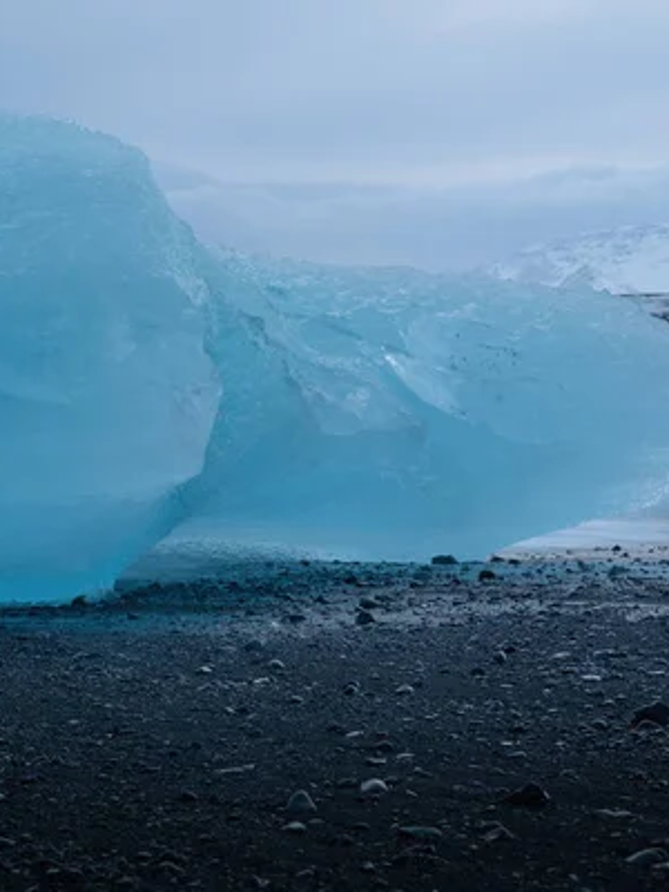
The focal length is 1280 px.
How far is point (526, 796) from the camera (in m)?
2.835
